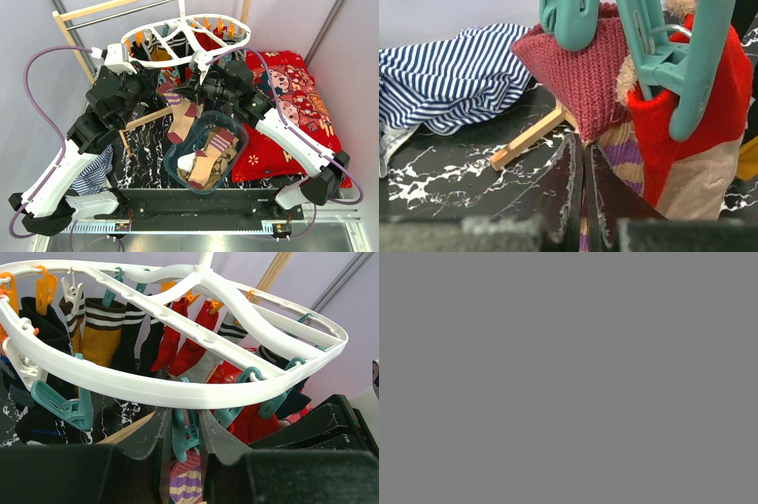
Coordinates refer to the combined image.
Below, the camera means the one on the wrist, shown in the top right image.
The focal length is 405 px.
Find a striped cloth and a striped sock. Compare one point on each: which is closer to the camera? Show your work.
Striped cloth: at (430, 78), depth ≈ 56.4 cm
Striped sock: at (583, 78), depth ≈ 14.4 cm
Depths: 14.4 < 56.4
Closer: striped sock
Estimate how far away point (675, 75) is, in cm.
11.7
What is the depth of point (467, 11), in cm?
74.1
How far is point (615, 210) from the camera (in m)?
0.084
